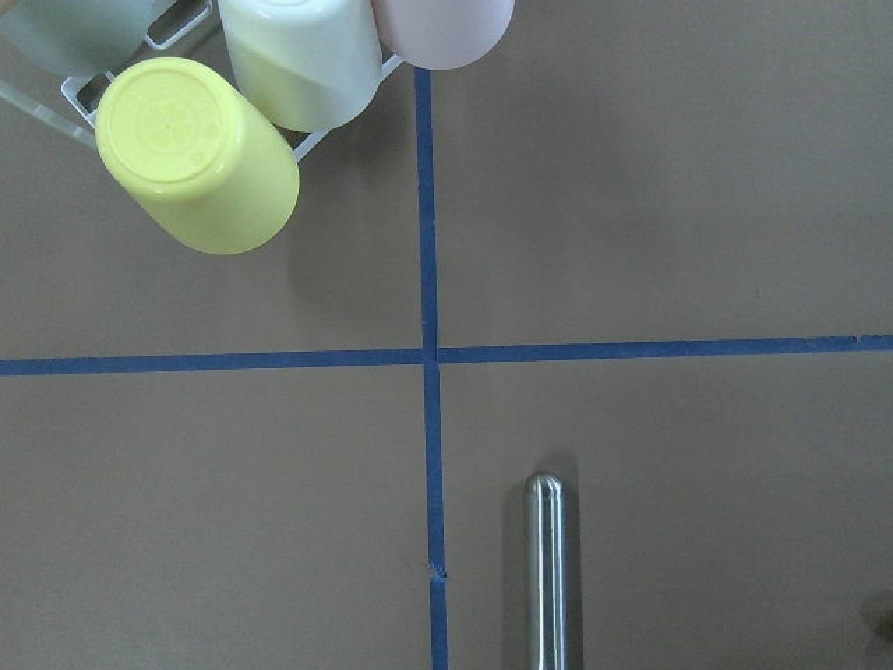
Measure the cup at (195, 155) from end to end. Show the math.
Real size ≈ 9.4 cm
Endpoints: (117, 77), (274, 234)
Apparent size = √((274 − 117)² + (234 − 77)²) = 222 px
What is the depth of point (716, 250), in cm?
40.4
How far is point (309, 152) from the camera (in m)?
0.41
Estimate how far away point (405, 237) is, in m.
0.40
